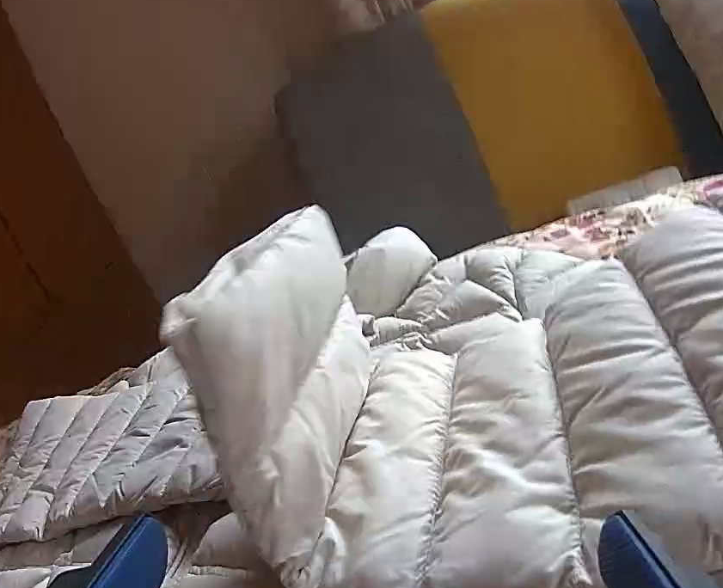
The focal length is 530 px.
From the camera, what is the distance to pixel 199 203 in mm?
1593

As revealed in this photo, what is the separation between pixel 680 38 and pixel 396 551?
3.179ft

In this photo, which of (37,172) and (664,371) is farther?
(37,172)

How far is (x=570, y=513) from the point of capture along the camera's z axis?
0.166 metres

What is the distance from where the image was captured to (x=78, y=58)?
1451 millimetres

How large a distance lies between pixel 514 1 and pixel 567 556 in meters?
1.035

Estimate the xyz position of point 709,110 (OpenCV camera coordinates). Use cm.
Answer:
(61.8, -35.7, 76.8)

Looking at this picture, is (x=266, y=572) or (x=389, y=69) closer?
(x=266, y=572)

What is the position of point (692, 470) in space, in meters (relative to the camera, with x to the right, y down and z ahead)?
(0.113, 0.057, 0.147)

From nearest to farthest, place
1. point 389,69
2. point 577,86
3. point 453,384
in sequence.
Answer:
1. point 453,384
2. point 577,86
3. point 389,69

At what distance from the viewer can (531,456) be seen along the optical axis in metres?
0.198

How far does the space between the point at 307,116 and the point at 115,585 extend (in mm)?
1152

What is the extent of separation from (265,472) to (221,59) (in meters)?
1.416

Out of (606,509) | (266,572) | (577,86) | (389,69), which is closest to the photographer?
(606,509)

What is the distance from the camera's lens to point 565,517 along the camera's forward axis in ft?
0.542

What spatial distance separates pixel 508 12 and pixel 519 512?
3.286 ft

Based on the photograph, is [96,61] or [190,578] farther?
[96,61]

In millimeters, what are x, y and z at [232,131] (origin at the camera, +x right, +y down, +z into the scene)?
(-368, -472, 1447)

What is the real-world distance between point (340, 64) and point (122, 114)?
844 mm

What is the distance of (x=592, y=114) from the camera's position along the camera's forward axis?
0.890m

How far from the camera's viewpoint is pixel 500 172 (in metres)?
0.986

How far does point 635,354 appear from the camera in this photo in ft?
0.666

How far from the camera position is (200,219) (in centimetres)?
161.8
